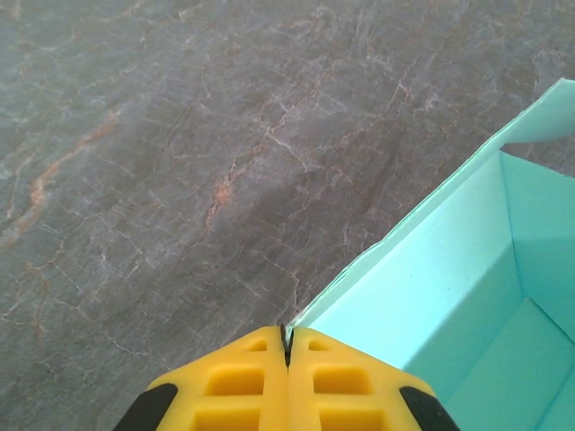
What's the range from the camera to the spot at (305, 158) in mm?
259
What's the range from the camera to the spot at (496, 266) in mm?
184
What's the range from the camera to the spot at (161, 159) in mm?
242
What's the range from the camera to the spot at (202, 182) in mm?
236
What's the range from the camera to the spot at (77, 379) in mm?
168
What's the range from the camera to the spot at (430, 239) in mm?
148
